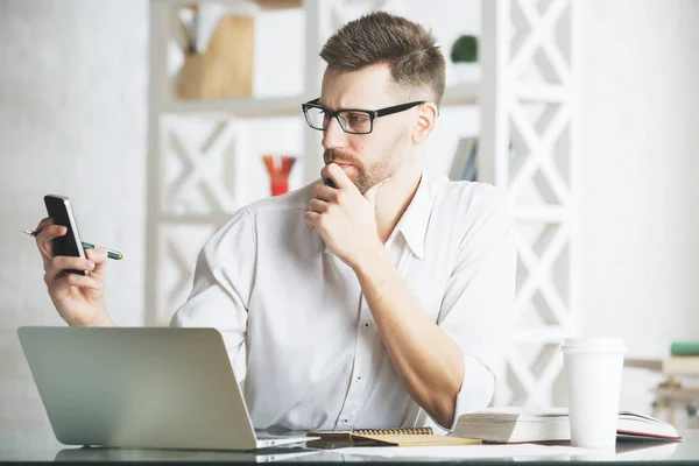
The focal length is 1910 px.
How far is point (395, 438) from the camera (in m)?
2.780
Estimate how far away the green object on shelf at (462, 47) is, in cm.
536.4
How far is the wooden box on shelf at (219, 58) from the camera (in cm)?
613.8
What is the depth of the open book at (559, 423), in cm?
280.0
